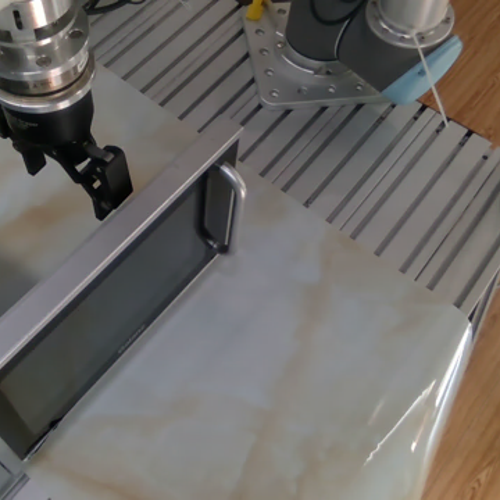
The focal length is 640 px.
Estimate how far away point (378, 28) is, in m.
0.839
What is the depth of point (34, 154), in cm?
64.3
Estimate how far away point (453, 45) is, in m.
0.848
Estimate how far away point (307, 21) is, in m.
0.945
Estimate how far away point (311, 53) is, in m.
0.987
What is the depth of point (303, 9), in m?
0.937
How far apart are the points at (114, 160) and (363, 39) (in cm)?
50.0
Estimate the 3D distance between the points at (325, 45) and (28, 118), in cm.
58.2
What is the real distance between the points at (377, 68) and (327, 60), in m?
0.124
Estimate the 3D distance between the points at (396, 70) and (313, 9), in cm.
15.6
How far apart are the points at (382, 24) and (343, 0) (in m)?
0.090
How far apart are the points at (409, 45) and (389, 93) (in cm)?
8.3
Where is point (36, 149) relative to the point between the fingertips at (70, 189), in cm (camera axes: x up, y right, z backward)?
3.9, -3.2, 1.0
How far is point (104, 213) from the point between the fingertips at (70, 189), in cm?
5.6
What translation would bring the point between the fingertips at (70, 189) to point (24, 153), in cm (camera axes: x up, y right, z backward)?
3.3, -4.1, 2.2
